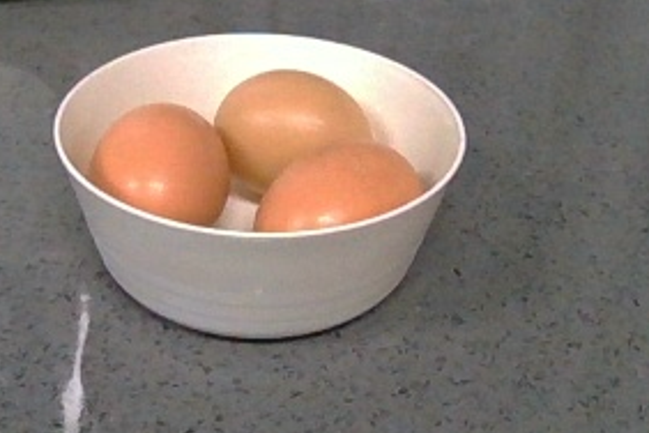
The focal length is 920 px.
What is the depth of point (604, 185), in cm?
32.8
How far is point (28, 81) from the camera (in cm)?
39.3
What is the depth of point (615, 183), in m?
0.33
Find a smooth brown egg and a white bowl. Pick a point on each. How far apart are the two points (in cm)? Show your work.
Smooth brown egg: at (279, 116), depth ≈ 28.3 cm
White bowl: at (228, 282), depth ≈ 23.1 cm
Difference in the image plane ≈ 4.6 cm
Depth difference = 28.3 - 23.1 = 5.2 cm
Total distance = √(difference in the image plane² + depth difference²) = √(4.6² + 5.2²) = 6.9 cm
